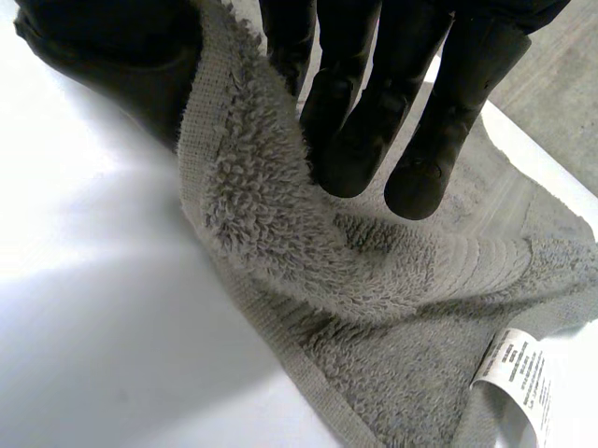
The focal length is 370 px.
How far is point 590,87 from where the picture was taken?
52.8 cm

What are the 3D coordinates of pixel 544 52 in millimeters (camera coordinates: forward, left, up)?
(562, -384, 260)

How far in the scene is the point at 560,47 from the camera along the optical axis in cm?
54.7

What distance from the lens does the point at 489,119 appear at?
0.543m

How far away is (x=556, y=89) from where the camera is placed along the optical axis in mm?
557

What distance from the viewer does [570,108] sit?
0.548 m

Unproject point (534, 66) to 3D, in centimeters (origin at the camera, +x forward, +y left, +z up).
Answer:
(57.4, -37.7, 24.3)

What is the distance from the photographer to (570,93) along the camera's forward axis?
546 mm

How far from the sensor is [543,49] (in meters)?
0.563

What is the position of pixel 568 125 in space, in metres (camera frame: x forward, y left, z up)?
(0.551, -0.413, 0.145)

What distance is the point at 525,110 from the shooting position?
0.590 meters

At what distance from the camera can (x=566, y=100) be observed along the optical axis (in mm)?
549
